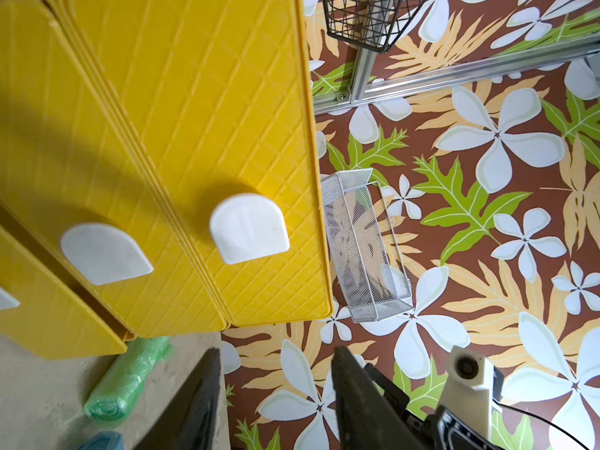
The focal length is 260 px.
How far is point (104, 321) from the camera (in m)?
0.171
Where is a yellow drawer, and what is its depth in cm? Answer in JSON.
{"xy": [53, 324], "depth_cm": 16.3}
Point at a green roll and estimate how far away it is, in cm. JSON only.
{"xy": [117, 391], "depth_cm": 22.9}
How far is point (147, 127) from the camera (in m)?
0.094
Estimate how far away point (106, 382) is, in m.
0.234
